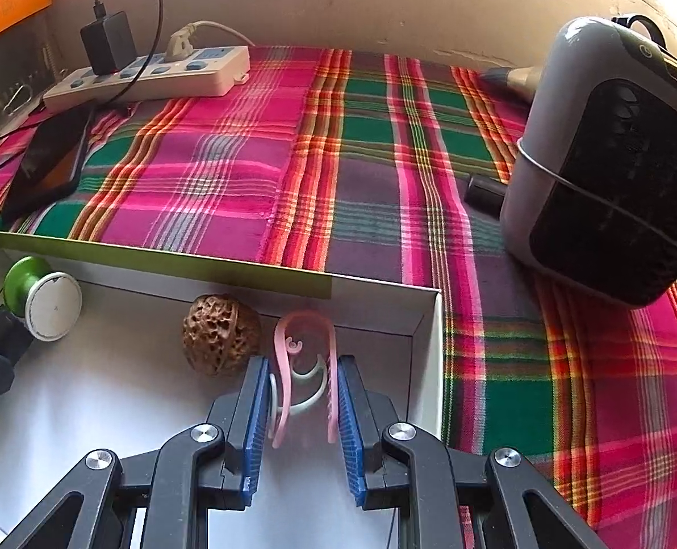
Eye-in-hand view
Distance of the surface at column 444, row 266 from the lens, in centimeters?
16.9 cm.
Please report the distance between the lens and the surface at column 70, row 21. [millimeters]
It's 297 mm away.
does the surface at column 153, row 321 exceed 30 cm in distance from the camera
no
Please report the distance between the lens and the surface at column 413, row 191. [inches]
It's roughly 7.7 in from the lens.
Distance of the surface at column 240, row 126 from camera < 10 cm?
no
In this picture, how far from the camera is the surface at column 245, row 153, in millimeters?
It's about 210 mm away.
